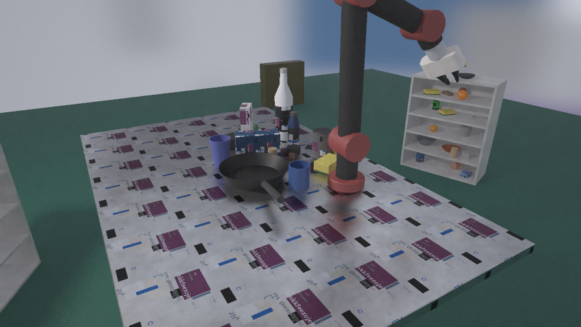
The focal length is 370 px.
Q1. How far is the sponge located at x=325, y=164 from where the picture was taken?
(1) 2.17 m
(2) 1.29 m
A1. 2

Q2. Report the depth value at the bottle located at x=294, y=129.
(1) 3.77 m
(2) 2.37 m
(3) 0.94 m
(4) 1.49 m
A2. 4

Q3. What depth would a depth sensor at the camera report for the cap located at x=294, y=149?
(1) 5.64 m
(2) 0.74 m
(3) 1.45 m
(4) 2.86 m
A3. 3

